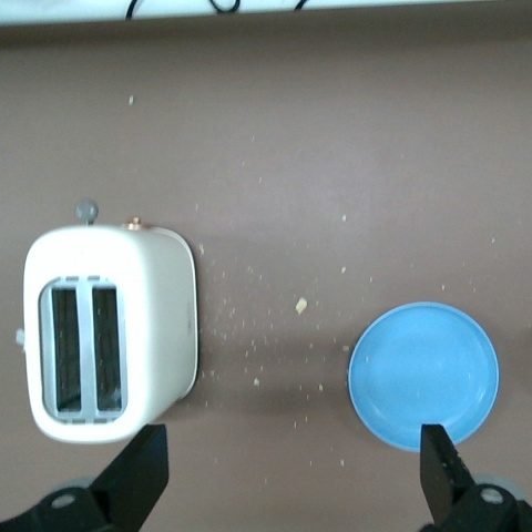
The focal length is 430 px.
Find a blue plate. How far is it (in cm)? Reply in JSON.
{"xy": [423, 366], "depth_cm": 58.2}
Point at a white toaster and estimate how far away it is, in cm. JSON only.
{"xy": [111, 338], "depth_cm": 45.0}
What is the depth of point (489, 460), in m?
0.593
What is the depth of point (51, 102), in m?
0.580
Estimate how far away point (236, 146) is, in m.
0.579
